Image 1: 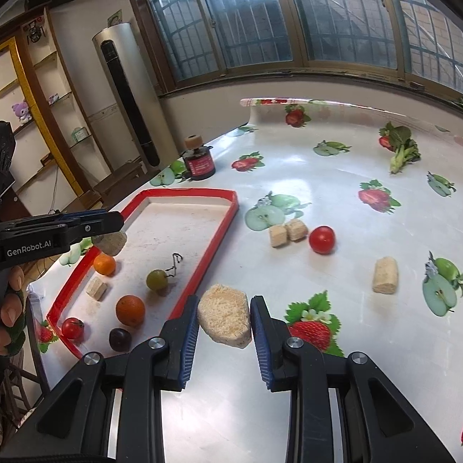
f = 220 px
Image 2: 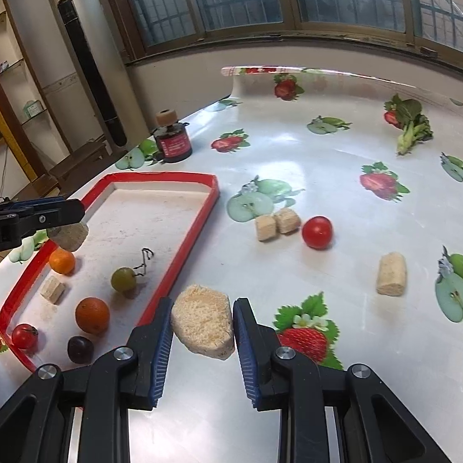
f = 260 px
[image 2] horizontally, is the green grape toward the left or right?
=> left
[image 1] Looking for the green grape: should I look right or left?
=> left
